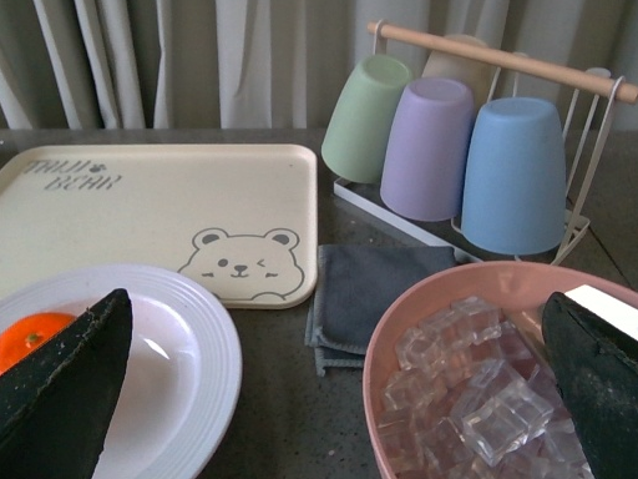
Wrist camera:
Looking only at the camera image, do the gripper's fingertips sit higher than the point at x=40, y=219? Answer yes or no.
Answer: no
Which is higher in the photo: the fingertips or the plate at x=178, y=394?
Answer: the fingertips
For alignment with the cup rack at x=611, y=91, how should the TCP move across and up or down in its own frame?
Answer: 0.218 meters to the right, 0.044 meters down
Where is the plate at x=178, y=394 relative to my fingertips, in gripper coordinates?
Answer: 0.087 meters to the left, 0.211 meters down, 0.143 meters forward
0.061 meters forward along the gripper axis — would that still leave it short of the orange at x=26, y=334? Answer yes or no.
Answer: yes
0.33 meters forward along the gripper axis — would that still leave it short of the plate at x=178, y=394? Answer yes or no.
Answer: no
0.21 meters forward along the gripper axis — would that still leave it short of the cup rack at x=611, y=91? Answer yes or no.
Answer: yes
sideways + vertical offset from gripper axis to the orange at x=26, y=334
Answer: 0.180 meters to the left, 0.165 meters down
